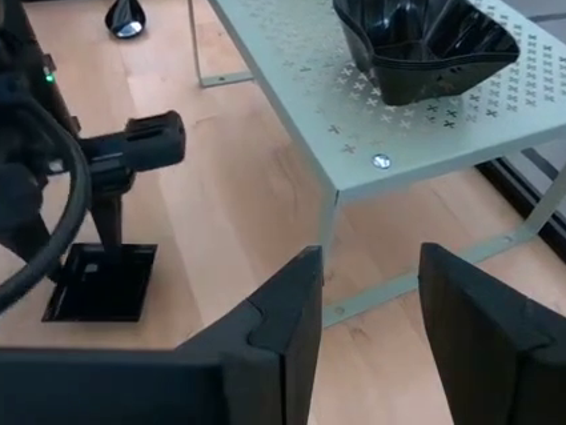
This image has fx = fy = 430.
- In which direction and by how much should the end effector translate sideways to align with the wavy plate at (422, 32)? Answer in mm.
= right: 54
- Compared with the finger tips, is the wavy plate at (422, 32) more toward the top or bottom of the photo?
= top
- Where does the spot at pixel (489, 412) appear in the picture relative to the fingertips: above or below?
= below
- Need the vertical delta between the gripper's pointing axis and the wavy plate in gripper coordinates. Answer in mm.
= up: 52
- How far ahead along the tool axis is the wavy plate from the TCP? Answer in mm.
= 208
